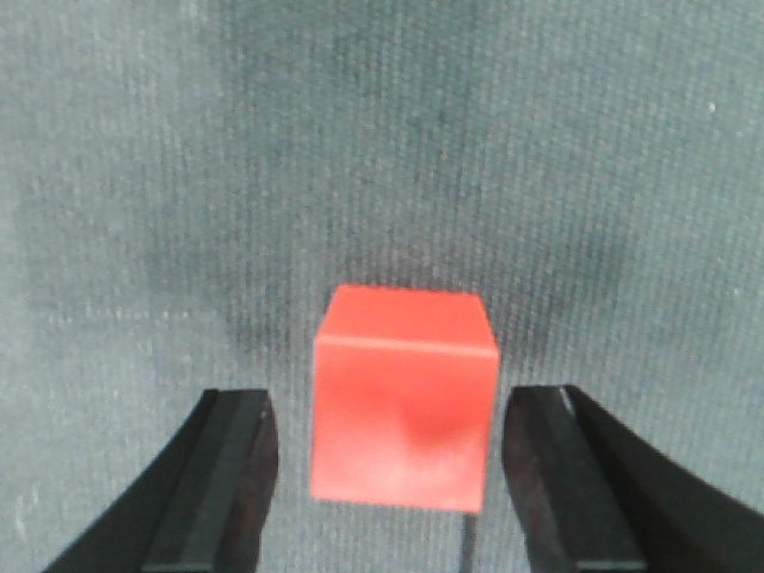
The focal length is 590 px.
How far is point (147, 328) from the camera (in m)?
0.14
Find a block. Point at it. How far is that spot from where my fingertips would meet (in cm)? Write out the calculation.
Where the fingertips would meet: at (382, 410), depth ≈ 12.0 cm
Block: at (405, 412), depth ≈ 10.5 cm
Forward = object depth − fingertip depth = 10.5 − 12.0 = -1.5 cm
Right of the fingertips ≈ 0.4 cm
Down from the fingertips ≈ -0.3 cm
Total distance = √(forward² + right² + down²) = √((-1.5)² + 0.4² + (-0.3)²) = 1.6 cm
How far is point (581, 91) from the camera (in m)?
0.12
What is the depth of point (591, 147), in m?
0.12
